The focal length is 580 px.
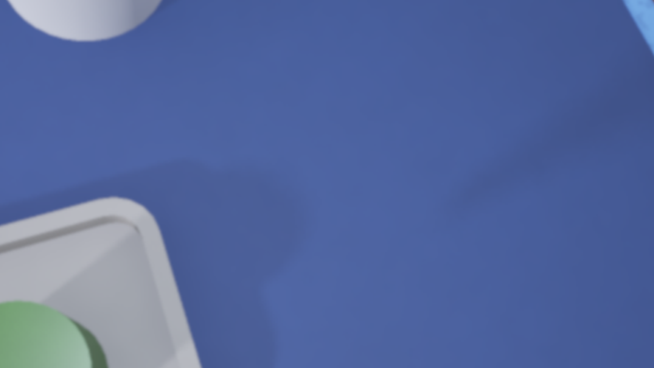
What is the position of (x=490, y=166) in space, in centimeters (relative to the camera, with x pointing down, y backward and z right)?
(-0.6, -23.5, 6.4)

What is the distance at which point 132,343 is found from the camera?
0.18 m

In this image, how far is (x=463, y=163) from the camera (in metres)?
0.23

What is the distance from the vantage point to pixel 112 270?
18.8cm

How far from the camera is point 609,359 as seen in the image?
0.22m

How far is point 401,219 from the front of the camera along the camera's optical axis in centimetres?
21.9

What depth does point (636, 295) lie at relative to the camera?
9.02 inches

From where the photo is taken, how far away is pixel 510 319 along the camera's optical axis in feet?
0.71

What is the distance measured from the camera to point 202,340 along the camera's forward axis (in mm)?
189

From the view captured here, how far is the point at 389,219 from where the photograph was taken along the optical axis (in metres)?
0.22

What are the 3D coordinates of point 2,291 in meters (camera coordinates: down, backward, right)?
(0.034, -0.178, -0.105)

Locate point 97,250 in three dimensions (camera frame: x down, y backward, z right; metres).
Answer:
(0.022, -0.189, -0.077)
